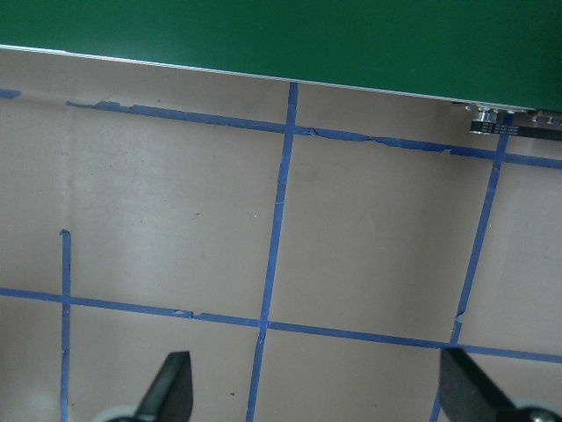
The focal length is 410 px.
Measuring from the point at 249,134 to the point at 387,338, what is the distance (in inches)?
11.74

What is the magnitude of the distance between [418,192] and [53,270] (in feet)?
1.453

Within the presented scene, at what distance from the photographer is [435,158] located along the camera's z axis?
0.453 metres

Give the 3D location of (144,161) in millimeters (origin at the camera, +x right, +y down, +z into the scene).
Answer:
(-160, -53, 459)

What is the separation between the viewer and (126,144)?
45.5cm

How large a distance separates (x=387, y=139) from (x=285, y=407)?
36.0 centimetres

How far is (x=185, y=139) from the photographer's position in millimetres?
453

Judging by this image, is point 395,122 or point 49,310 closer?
point 395,122

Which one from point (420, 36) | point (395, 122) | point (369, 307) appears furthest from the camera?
point (369, 307)

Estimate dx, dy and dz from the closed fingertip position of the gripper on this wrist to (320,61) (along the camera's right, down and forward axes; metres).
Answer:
(0.020, -0.192, 0.205)

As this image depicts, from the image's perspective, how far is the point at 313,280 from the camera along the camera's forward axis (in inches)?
19.15

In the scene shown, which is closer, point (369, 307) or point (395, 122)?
point (395, 122)

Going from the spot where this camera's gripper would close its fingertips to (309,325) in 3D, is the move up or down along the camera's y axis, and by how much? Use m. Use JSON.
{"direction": "down", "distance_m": 0.084}

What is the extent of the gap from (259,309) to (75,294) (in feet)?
0.743

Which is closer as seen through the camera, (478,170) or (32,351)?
(478,170)

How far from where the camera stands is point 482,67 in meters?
0.364

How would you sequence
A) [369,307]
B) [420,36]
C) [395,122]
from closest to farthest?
1. [420,36]
2. [395,122]
3. [369,307]

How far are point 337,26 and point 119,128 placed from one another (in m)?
0.259

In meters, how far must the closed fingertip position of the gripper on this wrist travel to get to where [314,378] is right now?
0.388

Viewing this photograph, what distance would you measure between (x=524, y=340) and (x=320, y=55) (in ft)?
1.384

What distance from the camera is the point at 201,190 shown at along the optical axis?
1.526 feet

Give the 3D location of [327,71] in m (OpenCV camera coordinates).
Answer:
(0.038, -0.123, 0.365)

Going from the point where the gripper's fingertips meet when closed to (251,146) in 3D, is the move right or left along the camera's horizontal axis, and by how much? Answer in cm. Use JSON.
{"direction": "left", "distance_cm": 4.9}

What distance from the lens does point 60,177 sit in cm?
46.4

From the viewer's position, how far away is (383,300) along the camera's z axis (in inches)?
19.31

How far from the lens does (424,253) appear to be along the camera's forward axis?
47.7 cm

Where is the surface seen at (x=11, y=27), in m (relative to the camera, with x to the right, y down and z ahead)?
(-0.247, -0.163, 0.362)
